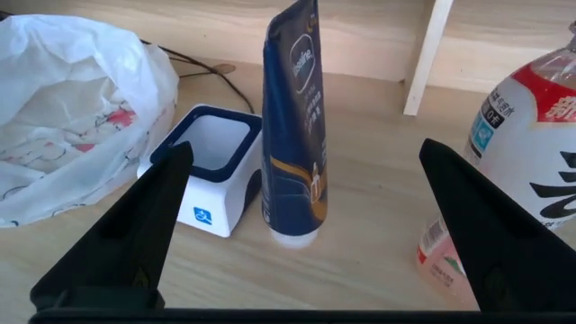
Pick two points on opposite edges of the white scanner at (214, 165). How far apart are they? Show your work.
True span: about 10.5 cm
Edge pixels: (167, 135), (256, 193)
Span in pixels = sqrt((256 - 167)^2 + (193 - 135)^2) = 106 px
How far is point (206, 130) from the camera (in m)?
0.300
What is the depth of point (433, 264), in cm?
21.7
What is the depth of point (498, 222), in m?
0.079
